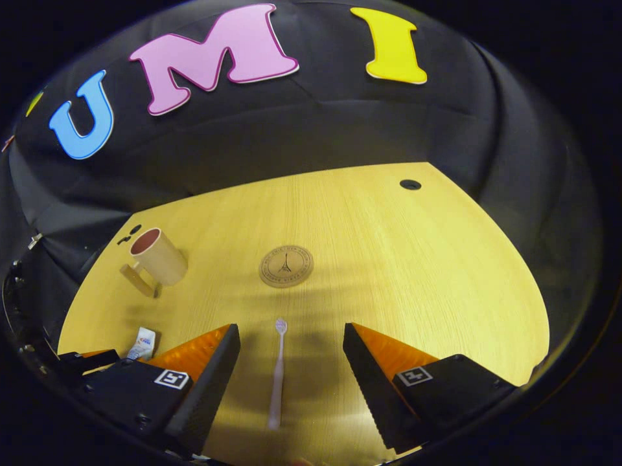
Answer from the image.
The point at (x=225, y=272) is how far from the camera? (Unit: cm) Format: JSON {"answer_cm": 33.9}
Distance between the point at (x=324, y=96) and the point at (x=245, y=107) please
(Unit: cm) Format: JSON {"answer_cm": 18.3}
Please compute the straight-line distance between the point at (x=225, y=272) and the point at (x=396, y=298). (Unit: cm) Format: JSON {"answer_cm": 28.2}
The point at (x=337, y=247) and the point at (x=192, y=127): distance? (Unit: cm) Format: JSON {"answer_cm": 46.5}
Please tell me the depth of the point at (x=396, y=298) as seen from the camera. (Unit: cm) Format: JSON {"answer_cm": 25.5}
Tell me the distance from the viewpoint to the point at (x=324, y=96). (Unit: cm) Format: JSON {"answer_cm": 38.1}
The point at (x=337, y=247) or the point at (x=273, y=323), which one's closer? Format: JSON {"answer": "point at (x=273, y=323)"}
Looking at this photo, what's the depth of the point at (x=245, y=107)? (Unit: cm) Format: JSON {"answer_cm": 38.0}
